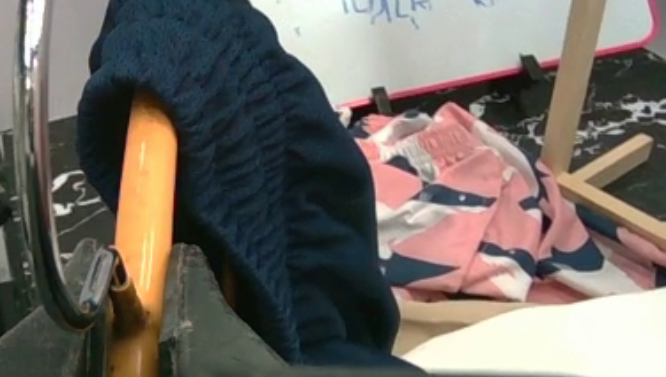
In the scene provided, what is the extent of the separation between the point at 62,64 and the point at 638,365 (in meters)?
0.64

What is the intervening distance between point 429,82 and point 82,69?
38.0 centimetres

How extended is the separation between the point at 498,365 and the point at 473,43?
40.8cm

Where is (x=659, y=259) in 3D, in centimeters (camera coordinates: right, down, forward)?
(22.5, 4.9, 59.4)

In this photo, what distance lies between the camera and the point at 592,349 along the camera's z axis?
48.3 cm

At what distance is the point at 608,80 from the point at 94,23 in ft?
1.80

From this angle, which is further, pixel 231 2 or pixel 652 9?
pixel 652 9

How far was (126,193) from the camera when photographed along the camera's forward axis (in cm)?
14.5

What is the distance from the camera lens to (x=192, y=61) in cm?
16.6

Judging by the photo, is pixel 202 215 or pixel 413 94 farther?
pixel 413 94

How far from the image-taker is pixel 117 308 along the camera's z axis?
4.31 inches

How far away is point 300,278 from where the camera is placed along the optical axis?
0.671ft

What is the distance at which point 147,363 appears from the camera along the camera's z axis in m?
0.08

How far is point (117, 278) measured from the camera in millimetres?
114

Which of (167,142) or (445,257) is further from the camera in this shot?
(445,257)

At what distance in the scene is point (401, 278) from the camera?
558mm

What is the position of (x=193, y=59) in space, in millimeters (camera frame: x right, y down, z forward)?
(-31, -29, 167)

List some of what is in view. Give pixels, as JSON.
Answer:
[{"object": "thin orange-tan hanger", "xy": [144, 170]}]
